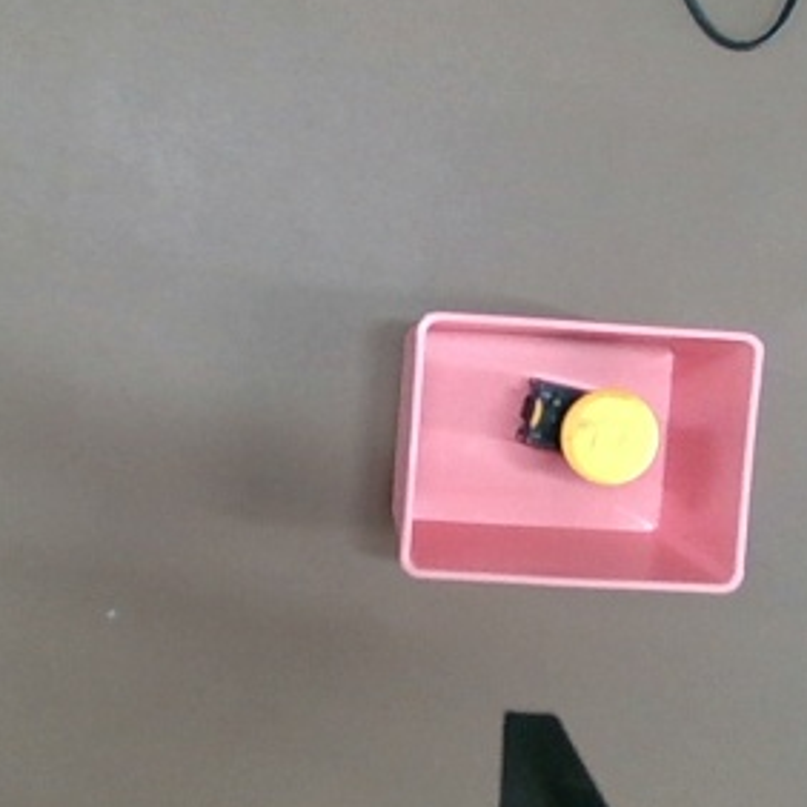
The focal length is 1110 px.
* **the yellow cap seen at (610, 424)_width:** 3.9 cm
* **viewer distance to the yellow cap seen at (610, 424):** 43.8 cm
